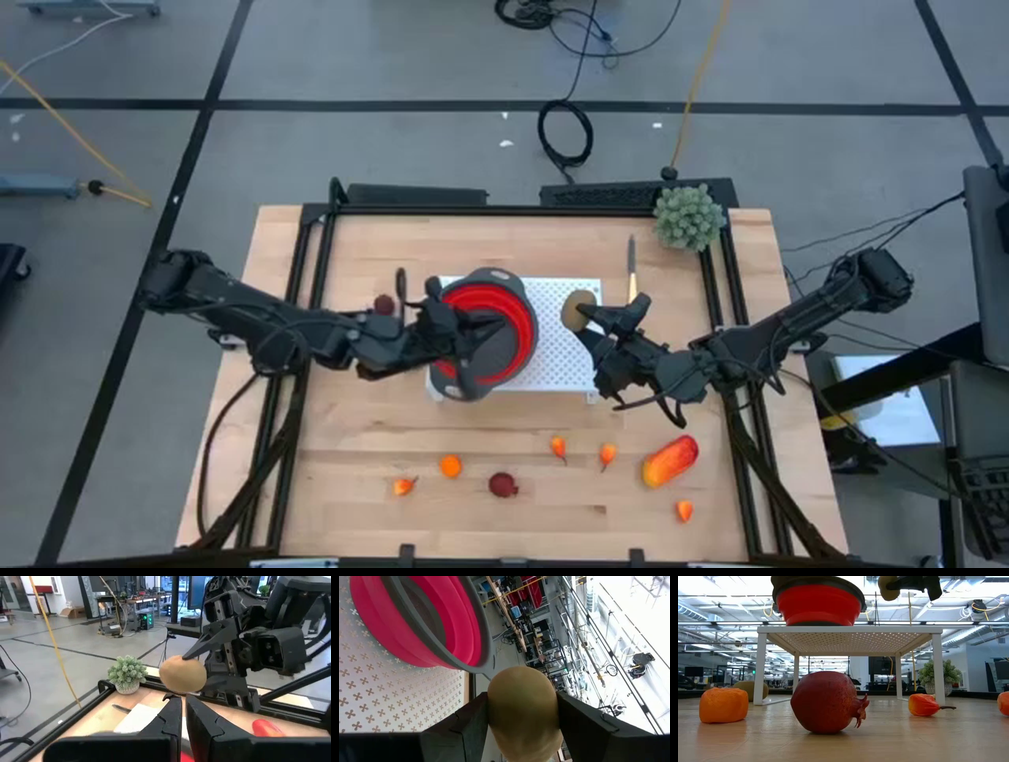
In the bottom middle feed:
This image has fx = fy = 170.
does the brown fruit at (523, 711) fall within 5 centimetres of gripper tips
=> yes
